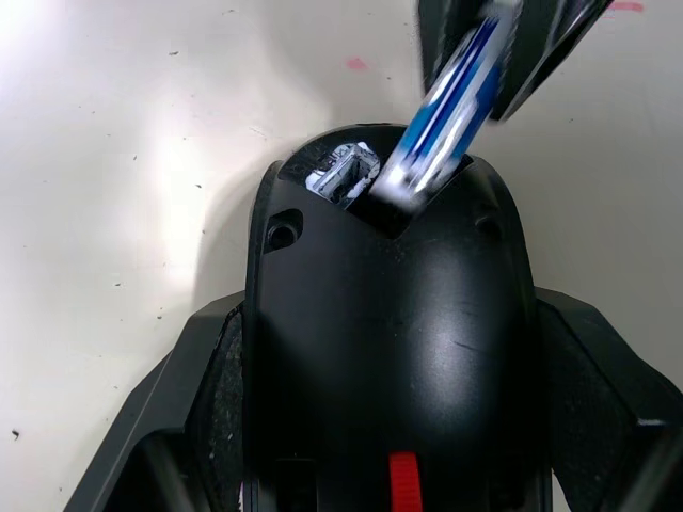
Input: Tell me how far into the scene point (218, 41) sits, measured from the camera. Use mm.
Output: It's roughly 133 millimeters from the lens.
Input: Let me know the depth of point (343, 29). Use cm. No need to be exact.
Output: About 14 centimeters from the camera.
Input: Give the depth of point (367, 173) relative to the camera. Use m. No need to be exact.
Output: That's 0.09 meters.
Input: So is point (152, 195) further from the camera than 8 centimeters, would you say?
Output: yes
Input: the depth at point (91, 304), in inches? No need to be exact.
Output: Approximately 4 inches.
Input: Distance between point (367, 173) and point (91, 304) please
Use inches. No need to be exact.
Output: Approximately 3 inches.
